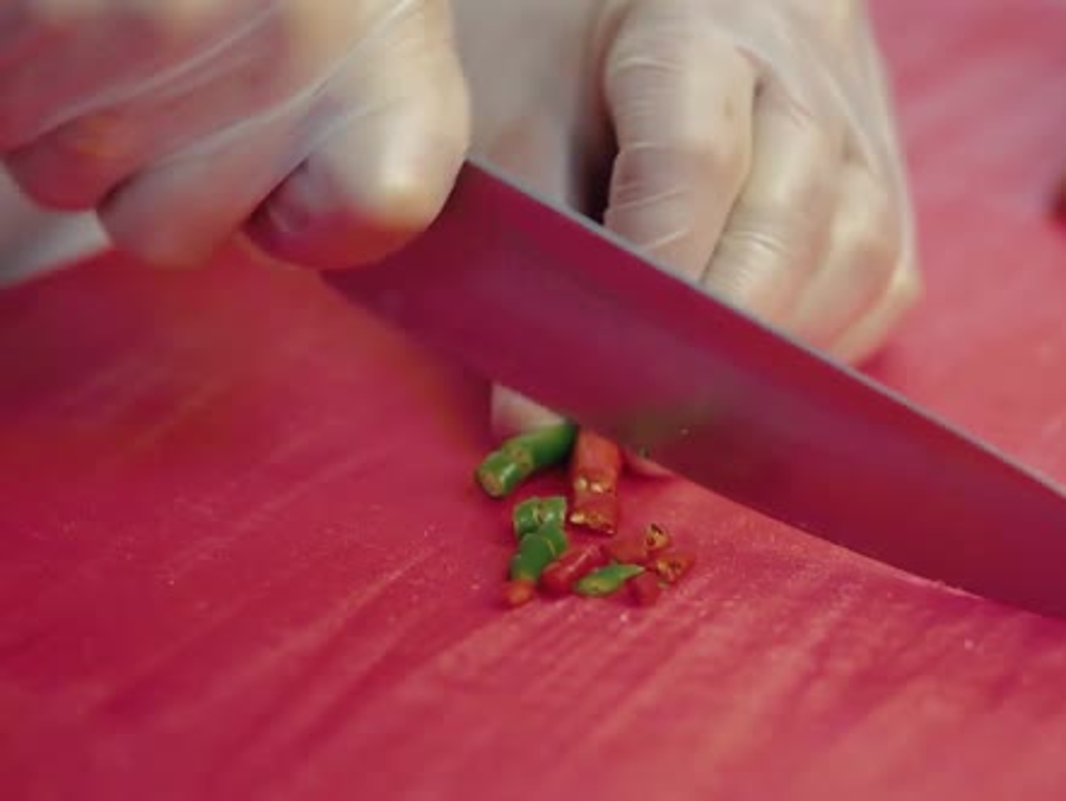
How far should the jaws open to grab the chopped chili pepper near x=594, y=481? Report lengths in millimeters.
Close to 9 mm.
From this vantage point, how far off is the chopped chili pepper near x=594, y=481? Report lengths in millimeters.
The chopped chili pepper near x=594, y=481 sits about 536 mm away.
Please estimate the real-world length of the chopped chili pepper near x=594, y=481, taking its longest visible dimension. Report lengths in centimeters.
I'd say 2.0 cm.
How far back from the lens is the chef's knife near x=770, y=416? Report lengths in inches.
Approximately 19.9 in.
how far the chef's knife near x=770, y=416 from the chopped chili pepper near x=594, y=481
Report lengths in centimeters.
They're about 4.9 cm apart.
